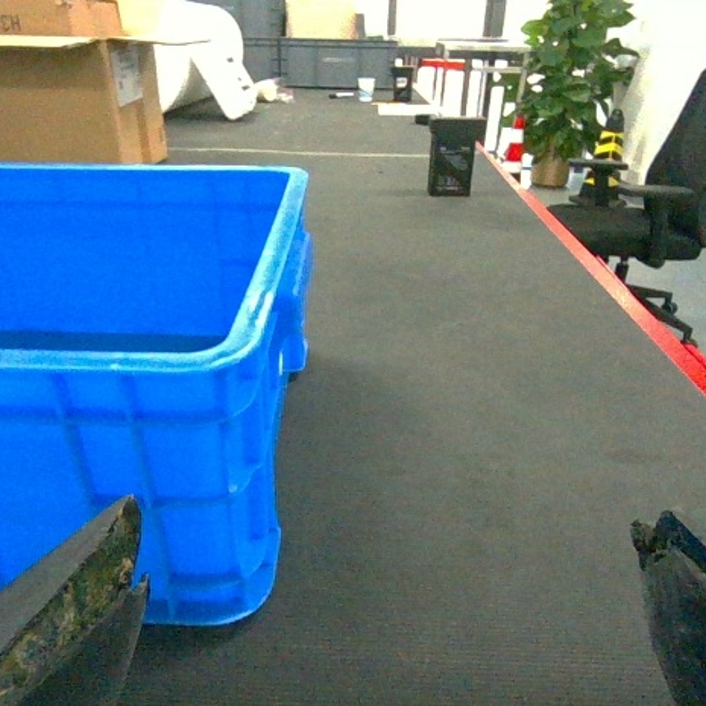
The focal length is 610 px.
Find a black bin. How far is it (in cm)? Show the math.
Position in the image: (451, 157)
Edges: (457, 117), (457, 195)
Span in pixels = 195 - 117 = 78 px
Actual span: about 13.3 cm
Depth = focal length * actual span / span in pixels = 610 * 13.3 / 78 = 104.0 cm
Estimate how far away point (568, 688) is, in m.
0.304
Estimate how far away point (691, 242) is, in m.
2.209
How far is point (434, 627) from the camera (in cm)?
33.1
